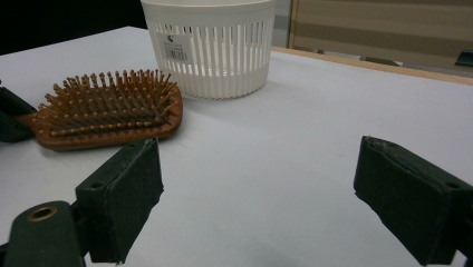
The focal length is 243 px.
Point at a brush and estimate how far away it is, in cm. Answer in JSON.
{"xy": [106, 111], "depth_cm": 21.8}
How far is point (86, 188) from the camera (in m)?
0.062
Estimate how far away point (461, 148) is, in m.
0.203
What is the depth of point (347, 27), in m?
1.252
